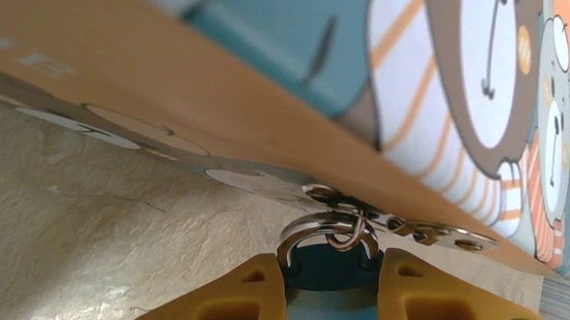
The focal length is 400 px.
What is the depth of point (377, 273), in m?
0.081
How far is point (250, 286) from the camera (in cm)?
7.6
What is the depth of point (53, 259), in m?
0.090
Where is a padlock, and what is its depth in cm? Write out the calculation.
Pixel: (331, 280)
Edges: (282, 271), (379, 271)
Size in the image = 379 - 282 = 97 px
Actual size: about 2.0 cm
Depth = focal length * actual size / size in the image = 400 * 2.0 / 97 = 8.2 cm
